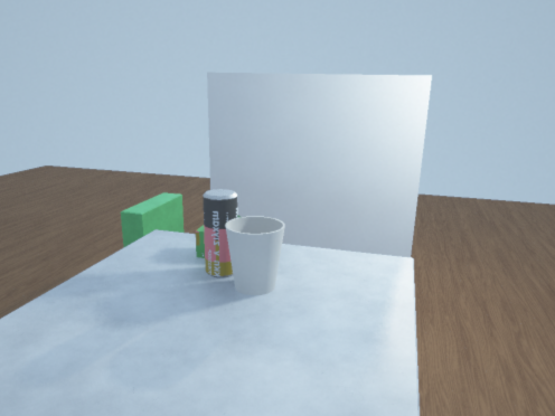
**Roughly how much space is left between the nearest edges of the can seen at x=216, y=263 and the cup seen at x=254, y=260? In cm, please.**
0.7 cm

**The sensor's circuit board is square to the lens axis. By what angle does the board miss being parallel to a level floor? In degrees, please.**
75 degrees

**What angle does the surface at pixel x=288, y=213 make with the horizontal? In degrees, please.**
90 degrees

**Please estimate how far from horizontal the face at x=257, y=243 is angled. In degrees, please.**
82 degrees

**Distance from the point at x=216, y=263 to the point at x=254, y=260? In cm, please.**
9.5 cm

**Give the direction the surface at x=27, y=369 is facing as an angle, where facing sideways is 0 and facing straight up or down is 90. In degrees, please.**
90 degrees

